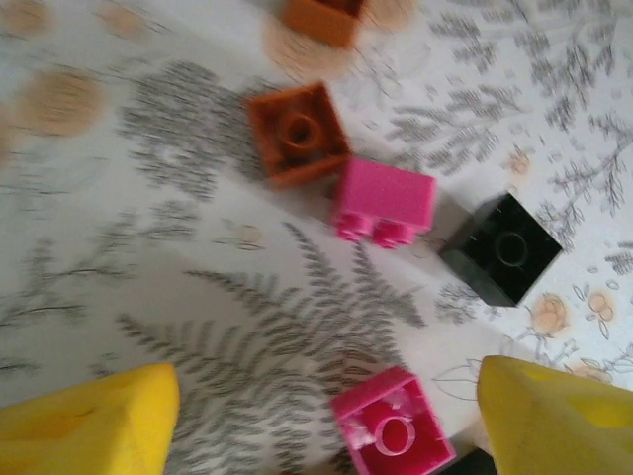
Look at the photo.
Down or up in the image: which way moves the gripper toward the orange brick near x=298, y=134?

up

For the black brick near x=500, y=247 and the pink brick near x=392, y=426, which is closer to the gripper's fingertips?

pink brick

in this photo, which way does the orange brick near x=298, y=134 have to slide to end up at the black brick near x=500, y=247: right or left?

right

